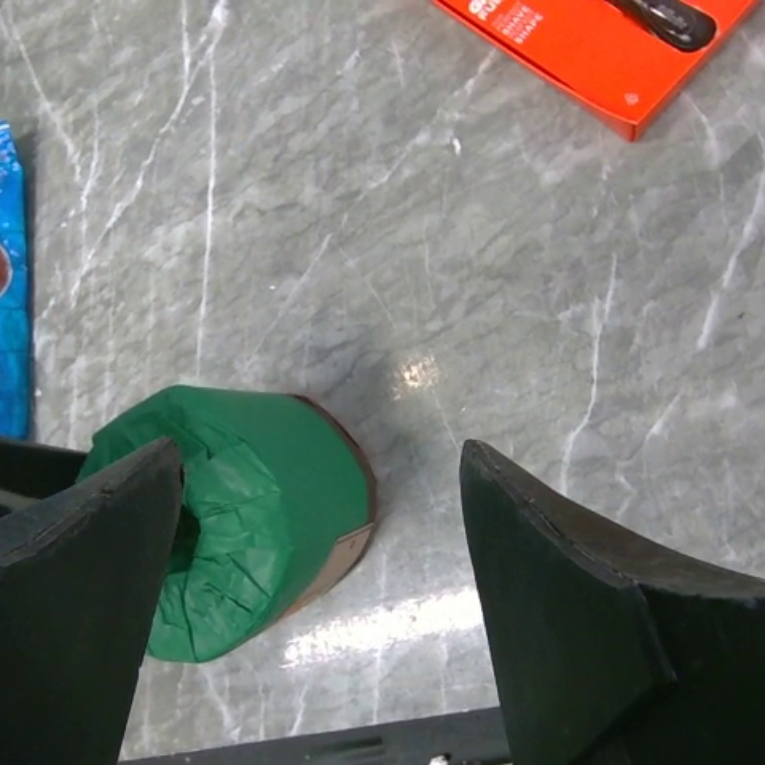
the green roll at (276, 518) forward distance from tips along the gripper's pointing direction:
3cm.
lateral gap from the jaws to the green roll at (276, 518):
Left: 2cm.
